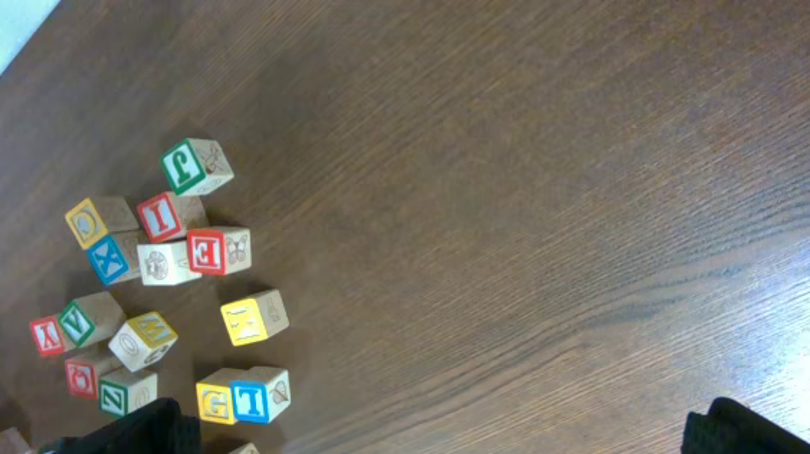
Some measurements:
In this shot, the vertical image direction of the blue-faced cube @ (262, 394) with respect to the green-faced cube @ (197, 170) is down.
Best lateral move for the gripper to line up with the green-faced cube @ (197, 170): left.
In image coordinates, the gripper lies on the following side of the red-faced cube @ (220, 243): right.
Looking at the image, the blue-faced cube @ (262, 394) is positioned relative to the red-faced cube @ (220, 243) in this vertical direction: down.
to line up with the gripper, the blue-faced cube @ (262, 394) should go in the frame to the right.
